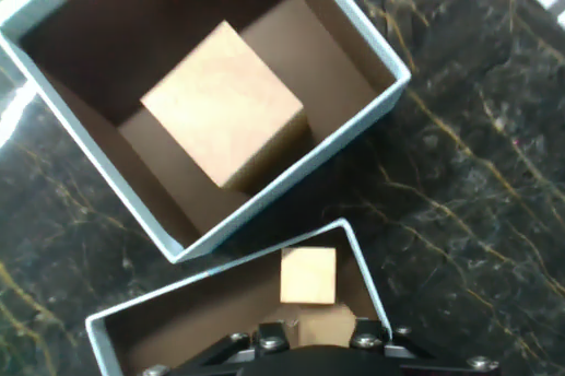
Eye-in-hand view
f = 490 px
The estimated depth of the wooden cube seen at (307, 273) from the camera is 11.1 inches.
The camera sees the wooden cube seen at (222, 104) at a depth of 9.8 inches.
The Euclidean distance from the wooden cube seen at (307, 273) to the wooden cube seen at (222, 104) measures 4.1 inches.
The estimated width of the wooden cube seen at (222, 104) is 2.8 inches.
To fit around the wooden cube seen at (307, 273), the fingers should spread 1.2 inches.
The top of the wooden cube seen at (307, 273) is 1.0 inches above the countertop.
